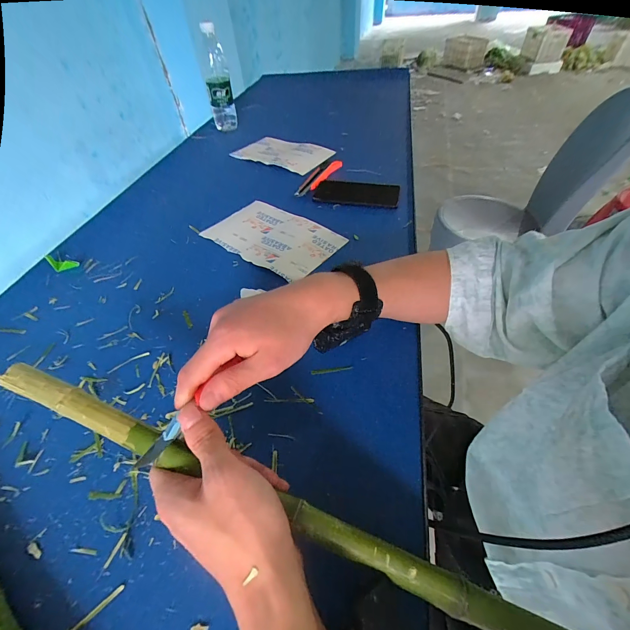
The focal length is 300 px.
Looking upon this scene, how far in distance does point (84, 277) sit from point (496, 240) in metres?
0.59

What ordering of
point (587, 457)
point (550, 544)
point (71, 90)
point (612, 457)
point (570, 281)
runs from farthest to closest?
point (71, 90) > point (570, 281) > point (587, 457) > point (612, 457) > point (550, 544)

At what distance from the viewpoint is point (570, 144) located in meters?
1.11

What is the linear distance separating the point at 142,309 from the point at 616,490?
52.2 cm

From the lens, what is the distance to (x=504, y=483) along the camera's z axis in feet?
1.26

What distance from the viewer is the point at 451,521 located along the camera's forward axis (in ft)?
1.36

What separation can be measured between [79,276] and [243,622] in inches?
20.55

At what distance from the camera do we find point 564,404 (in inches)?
12.40

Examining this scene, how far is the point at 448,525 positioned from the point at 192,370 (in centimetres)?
40.3

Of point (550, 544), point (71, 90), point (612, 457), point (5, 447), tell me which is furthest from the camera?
point (71, 90)

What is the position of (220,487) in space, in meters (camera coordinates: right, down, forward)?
(-0.060, 0.110, 0.193)

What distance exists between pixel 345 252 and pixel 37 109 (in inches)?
61.72

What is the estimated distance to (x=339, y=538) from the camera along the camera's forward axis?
21.3 cm

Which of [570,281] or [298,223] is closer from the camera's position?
[570,281]

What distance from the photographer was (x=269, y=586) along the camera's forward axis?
171mm

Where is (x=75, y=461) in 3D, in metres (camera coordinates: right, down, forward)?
(-0.234, 0.144, 0.297)

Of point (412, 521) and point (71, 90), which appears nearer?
point (412, 521)

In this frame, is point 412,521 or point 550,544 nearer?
point 550,544

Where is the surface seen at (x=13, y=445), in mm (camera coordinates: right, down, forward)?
(-309, 134, 311)

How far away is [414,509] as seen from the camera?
267 millimetres

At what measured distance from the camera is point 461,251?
1.128 ft

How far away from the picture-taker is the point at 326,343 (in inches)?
13.20

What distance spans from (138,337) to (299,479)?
0.903ft
